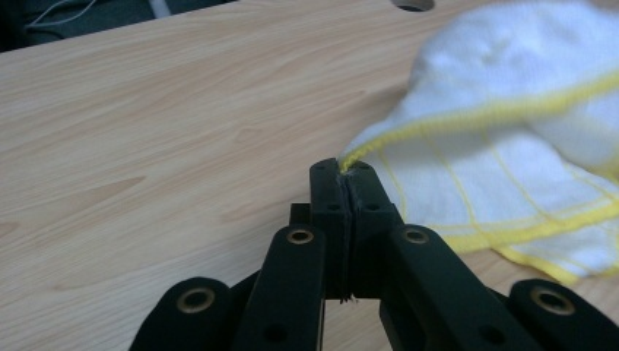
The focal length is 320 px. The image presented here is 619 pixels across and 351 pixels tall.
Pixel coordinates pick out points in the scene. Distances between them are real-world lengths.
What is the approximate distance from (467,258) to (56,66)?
1.161ft

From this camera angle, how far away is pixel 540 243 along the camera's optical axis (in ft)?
0.579

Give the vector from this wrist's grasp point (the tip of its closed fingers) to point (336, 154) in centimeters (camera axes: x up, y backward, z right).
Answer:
(2.2, -10.8, 0.9)

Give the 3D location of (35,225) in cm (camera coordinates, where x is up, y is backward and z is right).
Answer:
(-2.9, -18.5, -16.1)

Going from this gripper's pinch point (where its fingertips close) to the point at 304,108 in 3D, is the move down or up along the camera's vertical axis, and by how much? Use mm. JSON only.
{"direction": "up", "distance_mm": 60}

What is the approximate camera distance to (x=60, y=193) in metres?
0.198

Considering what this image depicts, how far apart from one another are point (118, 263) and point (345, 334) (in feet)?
0.416

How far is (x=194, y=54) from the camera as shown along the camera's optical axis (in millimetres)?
287

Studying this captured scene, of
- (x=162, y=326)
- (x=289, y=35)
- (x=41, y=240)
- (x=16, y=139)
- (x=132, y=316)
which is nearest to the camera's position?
(x=162, y=326)

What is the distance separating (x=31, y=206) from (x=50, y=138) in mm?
59

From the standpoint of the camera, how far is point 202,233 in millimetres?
184

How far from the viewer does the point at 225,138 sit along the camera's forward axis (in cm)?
22.8

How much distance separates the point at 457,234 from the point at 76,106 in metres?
0.287

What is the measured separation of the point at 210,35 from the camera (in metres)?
0.306

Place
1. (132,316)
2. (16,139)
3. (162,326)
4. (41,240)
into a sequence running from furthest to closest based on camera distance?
1. (16,139)
2. (41,240)
3. (132,316)
4. (162,326)

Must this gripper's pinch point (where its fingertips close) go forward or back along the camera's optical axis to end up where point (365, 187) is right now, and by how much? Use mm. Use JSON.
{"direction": "back", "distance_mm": 22}

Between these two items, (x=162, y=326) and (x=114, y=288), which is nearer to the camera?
(x=162, y=326)

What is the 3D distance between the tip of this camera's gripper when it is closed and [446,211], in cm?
9.9

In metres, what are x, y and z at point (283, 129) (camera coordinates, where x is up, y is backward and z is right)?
(0.034, -0.234, -0.019)

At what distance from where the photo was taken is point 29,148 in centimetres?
21.9

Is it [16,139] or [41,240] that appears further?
[16,139]

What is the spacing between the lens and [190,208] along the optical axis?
194 mm

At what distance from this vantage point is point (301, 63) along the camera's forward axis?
28.2 centimetres

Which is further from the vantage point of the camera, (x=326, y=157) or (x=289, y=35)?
(x=289, y=35)

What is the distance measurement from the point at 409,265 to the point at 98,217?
0.193 metres

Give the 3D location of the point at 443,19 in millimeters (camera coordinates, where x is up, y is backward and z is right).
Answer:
(165, -333, 141)
